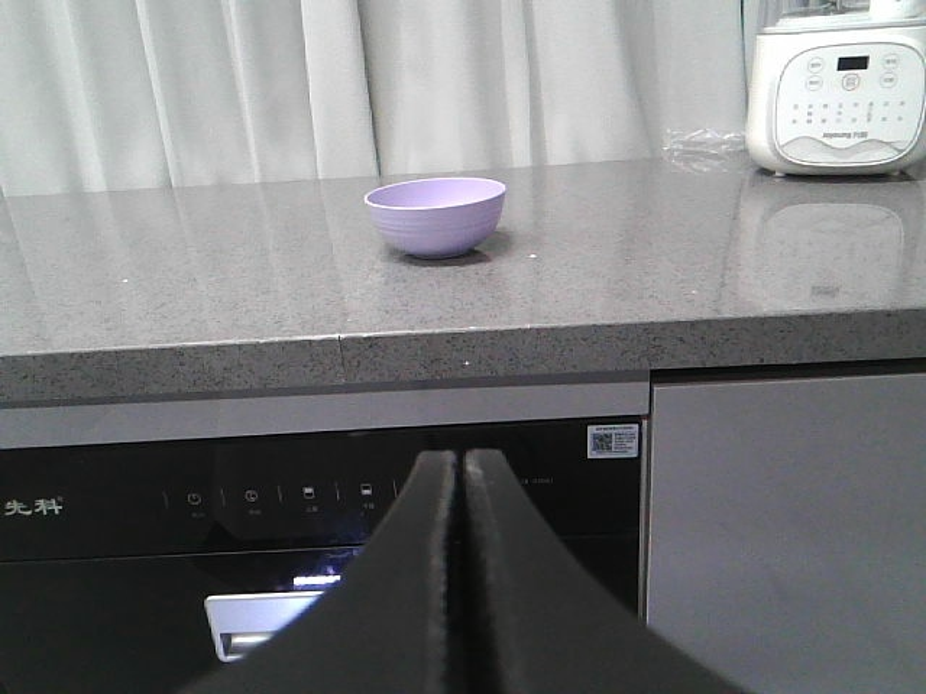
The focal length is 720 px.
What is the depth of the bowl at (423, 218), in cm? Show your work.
Real size ≈ 11.4 cm
Edge pixels: (372, 218), (499, 218)
Size in pixels = 499 - 372 = 127 px
Distance = focal length · real size / size in pixels = 720 · 11.4 / 127 = 64.6 cm
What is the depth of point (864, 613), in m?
0.613
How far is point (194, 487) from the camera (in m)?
0.586
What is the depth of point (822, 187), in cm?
81.6
